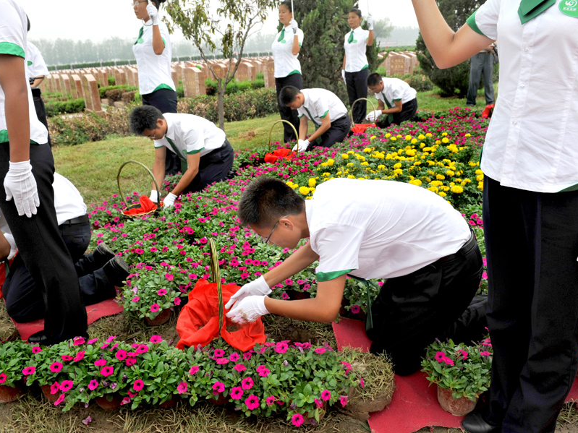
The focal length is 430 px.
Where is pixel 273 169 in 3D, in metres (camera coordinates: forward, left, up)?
(4.73, 0.18, 0.52)

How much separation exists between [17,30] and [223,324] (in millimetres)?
1531

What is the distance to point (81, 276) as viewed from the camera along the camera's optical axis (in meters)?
3.03

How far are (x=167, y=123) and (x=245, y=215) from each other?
8.46 ft

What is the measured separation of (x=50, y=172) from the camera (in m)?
2.02

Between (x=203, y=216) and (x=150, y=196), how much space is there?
2.50ft

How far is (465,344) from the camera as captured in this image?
220 centimetres

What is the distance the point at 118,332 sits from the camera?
262 centimetres

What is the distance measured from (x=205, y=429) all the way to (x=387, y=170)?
10.3 ft

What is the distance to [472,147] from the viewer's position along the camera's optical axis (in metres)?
4.70

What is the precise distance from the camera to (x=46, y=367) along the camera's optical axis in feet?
6.51

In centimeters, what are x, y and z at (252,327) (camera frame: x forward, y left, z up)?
(214, 18, -56)

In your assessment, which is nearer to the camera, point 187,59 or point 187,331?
point 187,331

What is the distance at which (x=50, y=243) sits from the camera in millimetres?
2048

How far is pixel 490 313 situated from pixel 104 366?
5.46ft

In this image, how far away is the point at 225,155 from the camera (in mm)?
4716

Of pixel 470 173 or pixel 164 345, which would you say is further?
pixel 470 173

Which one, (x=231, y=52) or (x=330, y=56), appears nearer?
(x=231, y=52)

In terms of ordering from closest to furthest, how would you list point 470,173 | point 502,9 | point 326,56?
1. point 502,9
2. point 470,173
3. point 326,56

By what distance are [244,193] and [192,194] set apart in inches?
94.1

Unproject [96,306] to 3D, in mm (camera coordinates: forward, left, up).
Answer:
(2899, 1304, -608)

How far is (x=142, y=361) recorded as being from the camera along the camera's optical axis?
1.99 m

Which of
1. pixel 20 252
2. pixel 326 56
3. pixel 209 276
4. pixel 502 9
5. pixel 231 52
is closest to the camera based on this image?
pixel 502 9
